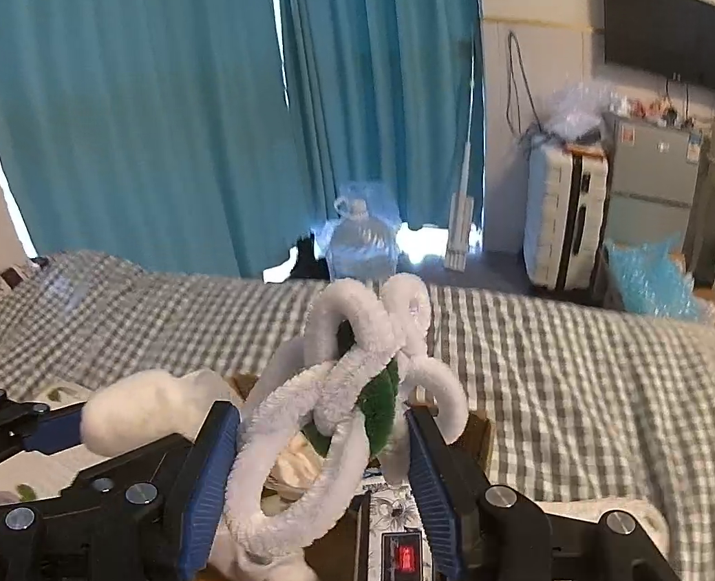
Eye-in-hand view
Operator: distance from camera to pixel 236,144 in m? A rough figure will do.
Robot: Roughly 1.6 m.
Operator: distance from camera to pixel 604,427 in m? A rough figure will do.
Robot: Roughly 0.4 m.
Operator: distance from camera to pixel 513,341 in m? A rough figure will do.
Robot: Roughly 0.5 m.
